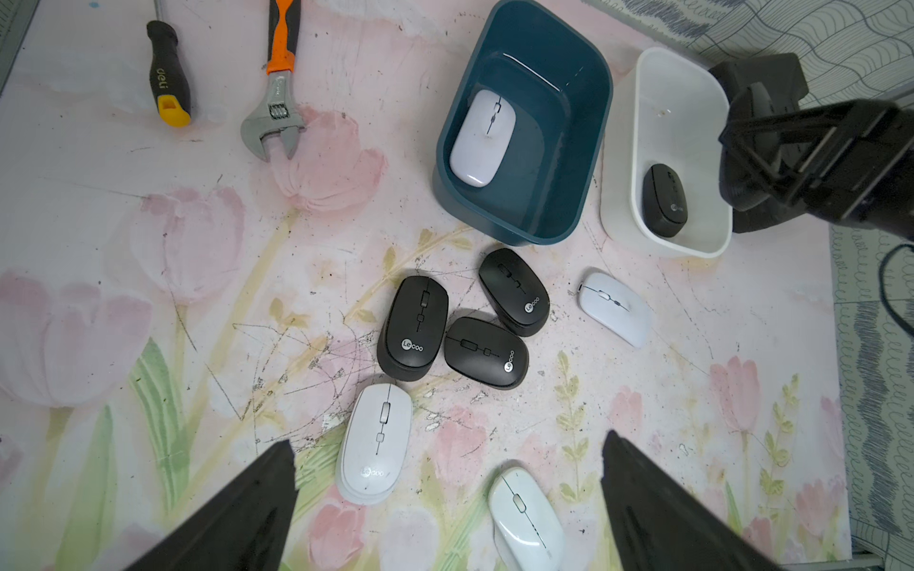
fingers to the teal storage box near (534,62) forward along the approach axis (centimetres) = 41.4
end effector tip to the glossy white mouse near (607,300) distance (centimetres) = 34.8
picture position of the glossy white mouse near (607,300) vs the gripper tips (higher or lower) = higher
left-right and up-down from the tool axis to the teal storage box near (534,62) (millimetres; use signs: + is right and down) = (107, -133)
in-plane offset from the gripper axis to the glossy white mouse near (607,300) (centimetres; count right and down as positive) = (19.0, 10.9)
